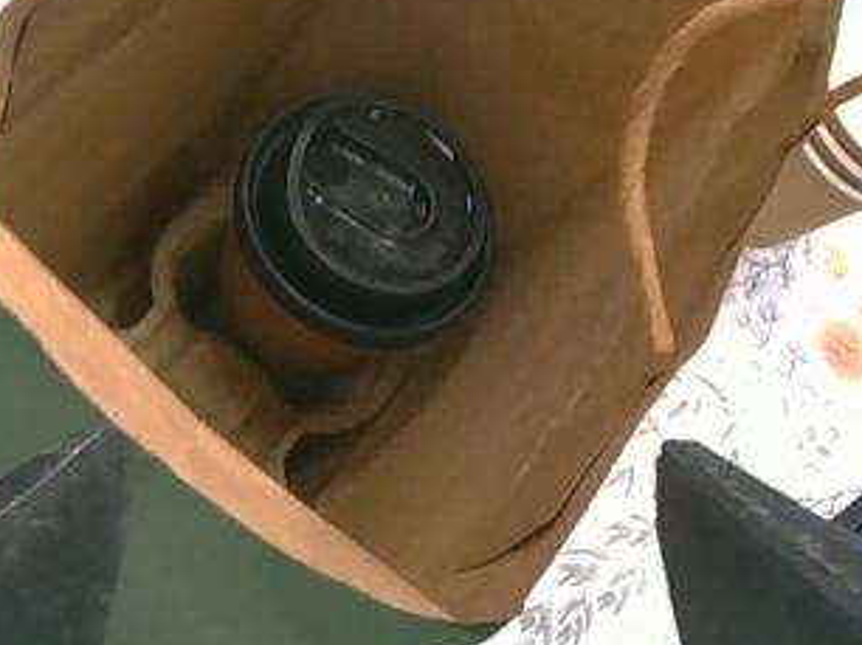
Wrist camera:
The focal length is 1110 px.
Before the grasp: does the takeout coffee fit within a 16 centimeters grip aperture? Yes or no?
Yes.
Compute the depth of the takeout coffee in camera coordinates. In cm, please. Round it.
34
